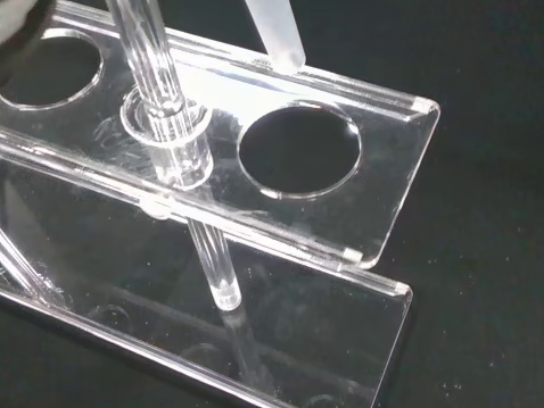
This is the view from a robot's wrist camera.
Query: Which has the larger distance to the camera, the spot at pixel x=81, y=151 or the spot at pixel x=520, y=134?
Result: the spot at pixel x=520, y=134
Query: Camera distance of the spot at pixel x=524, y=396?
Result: 15 inches
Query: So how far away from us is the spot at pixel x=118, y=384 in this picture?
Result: 16 inches
